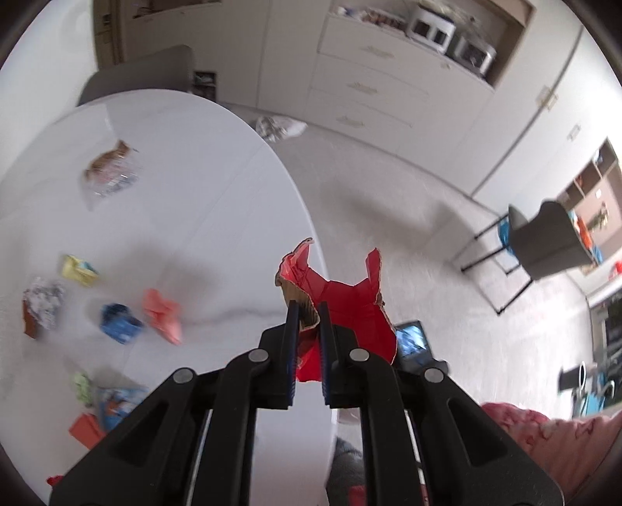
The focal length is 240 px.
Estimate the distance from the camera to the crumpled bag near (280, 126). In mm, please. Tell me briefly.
Somewhere near 1531 mm.

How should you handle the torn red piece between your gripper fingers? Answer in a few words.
Grip it firmly; it's light scrap.

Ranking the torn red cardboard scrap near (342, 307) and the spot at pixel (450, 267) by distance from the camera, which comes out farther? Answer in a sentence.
It's the spot at pixel (450, 267).

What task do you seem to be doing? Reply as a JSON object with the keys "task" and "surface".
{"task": "picking up scraps and wrappers", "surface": "table"}

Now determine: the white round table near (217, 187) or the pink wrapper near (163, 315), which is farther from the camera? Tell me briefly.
the white round table

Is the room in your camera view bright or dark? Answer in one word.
Bright

